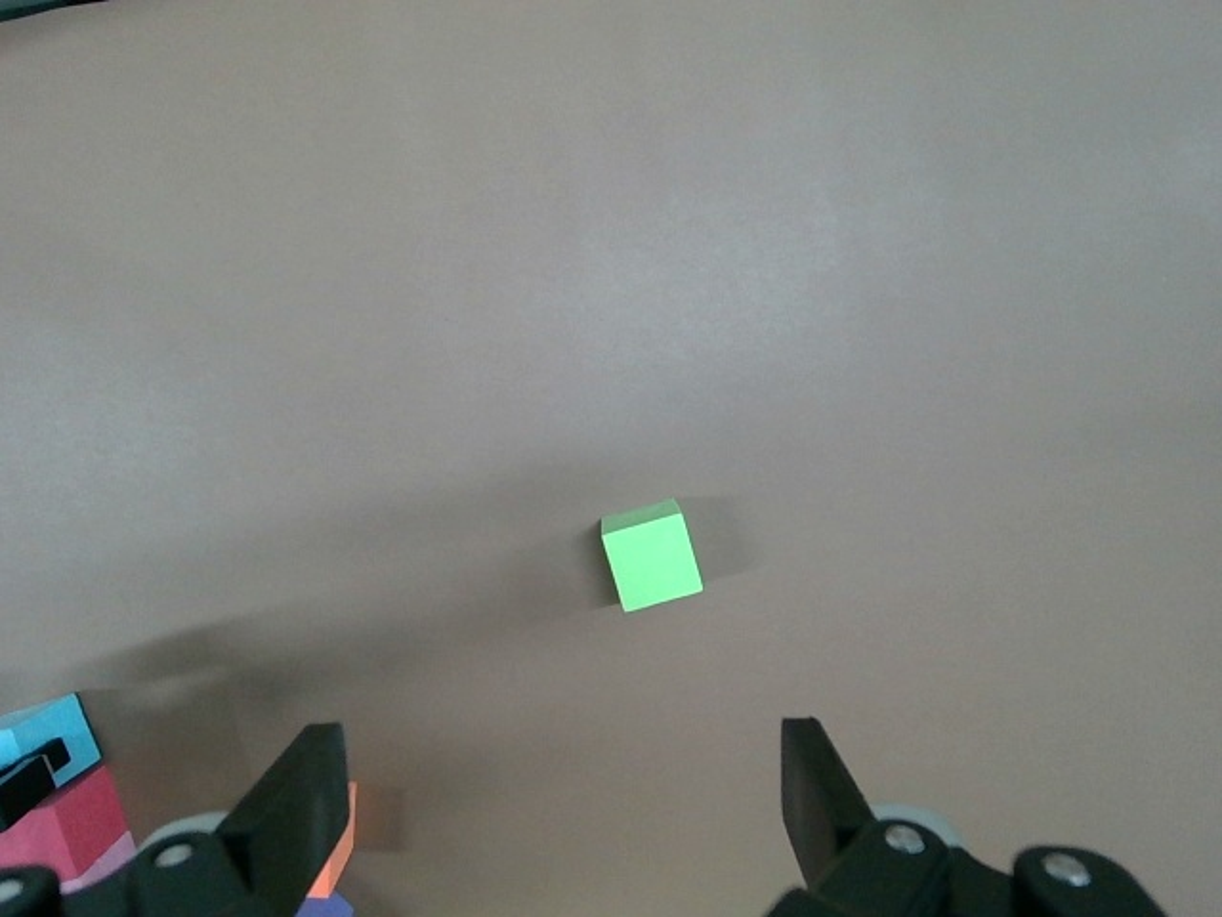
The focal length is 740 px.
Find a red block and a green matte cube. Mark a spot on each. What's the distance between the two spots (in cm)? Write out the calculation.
Red block: at (73, 826), depth ≈ 56.0 cm
Green matte cube: at (646, 543), depth ≈ 53.5 cm
Difference across the image ≈ 48.8 cm
Depth difference = 56.0 − 53.5 = 2.5 cm
Total distance = √(difference across the image² + depth difference²) = √(48.8² + 2.5²) = 48.9 cm
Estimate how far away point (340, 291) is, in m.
0.565
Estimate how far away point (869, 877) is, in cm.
9.6
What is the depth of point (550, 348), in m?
0.574
